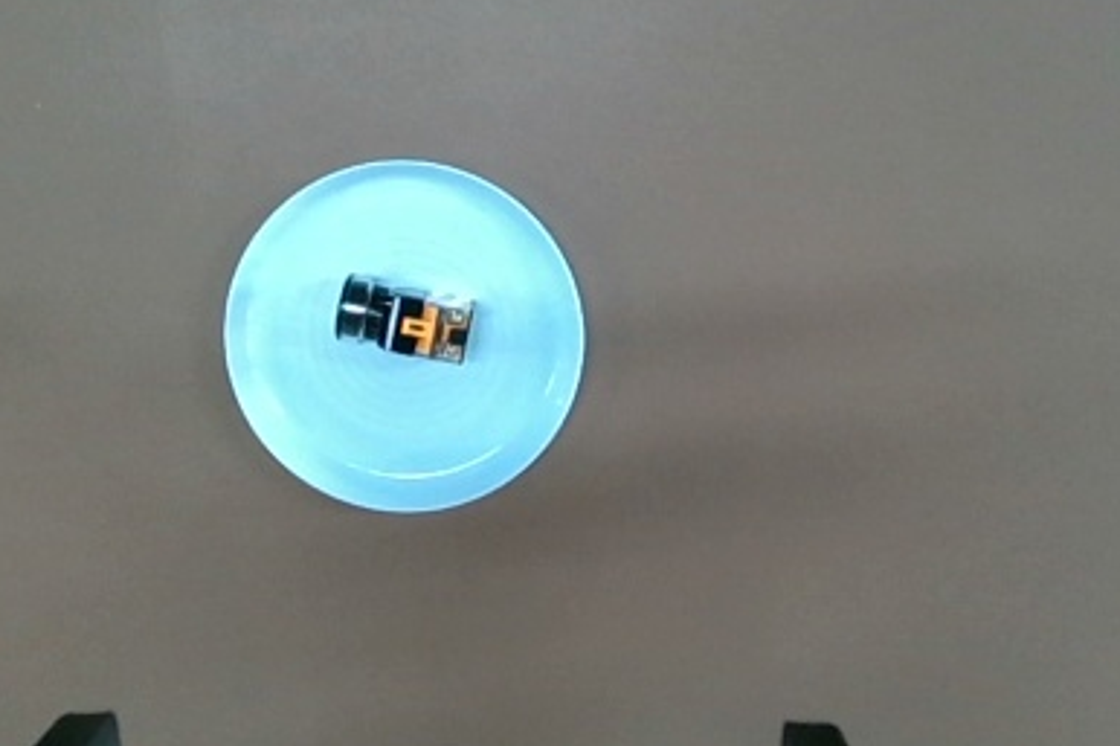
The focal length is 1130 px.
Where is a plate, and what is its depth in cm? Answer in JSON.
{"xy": [297, 425], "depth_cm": 59.5}
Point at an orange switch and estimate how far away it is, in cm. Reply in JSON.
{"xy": [410, 326], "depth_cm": 56.2}
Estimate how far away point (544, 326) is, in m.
0.59
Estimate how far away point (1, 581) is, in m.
0.61
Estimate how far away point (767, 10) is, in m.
0.57
